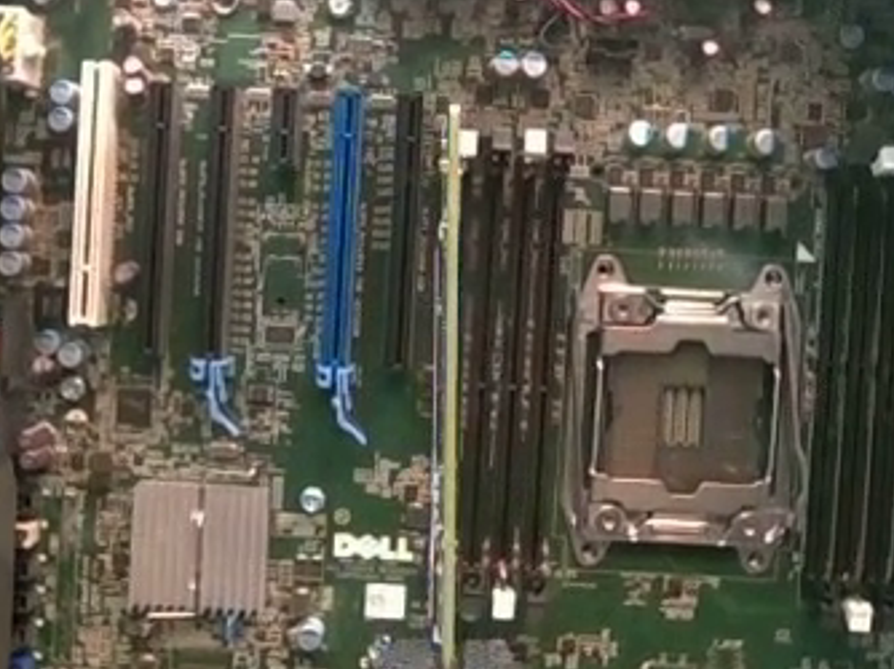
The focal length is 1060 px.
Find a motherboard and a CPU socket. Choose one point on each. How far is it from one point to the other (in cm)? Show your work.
Motherboard: pixel (480, 311), depth ≈ 35.1 cm
CPU socket: pixel (675, 410), depth ≈ 35.0 cm
Gap across the image ≈ 7.3 cm
Depth gap = 35.1 - 35.0 = 0.1 cm
Straight-line distance = √(gap across the image² + depth gap²) = √(7.3² + 0.1²) = 7.3 cm
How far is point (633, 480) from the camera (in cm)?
35.0
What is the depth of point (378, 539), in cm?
35.5
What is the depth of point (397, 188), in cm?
34.7
